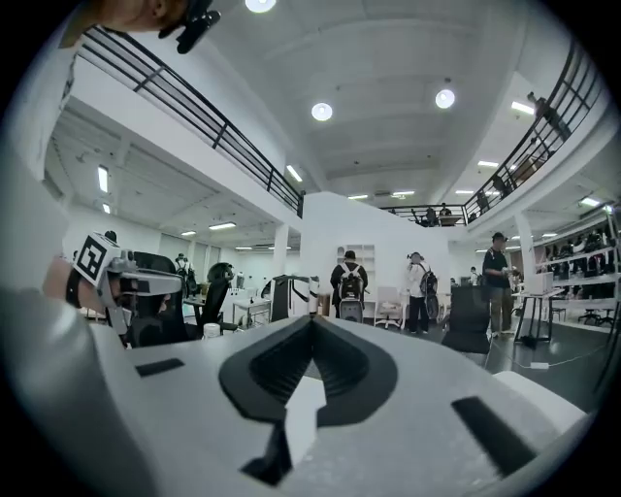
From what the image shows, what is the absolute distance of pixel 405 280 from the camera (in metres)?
3.08

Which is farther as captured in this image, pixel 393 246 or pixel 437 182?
pixel 437 182

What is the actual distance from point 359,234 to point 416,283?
1.80 m

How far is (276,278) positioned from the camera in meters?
2.85

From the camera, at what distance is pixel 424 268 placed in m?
2.55

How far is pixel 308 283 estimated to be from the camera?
283.9 cm

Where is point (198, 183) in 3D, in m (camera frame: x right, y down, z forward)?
(-2.155, -1.109, 2.264)

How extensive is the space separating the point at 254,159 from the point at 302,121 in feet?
8.88

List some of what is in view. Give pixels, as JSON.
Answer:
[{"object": "hall", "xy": [350, 281]}]

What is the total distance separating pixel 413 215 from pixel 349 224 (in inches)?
131.60

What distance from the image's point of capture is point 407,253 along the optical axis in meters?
3.19

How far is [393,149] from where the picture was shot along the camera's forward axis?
15.678ft

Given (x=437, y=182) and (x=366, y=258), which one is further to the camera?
(x=437, y=182)

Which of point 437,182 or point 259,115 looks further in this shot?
point 437,182

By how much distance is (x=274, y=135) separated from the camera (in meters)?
3.69

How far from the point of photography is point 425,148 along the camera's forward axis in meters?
4.20

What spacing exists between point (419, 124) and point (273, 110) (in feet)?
15.36

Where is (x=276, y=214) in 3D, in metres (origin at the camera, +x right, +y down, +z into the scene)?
(-0.823, -0.653, 3.304)
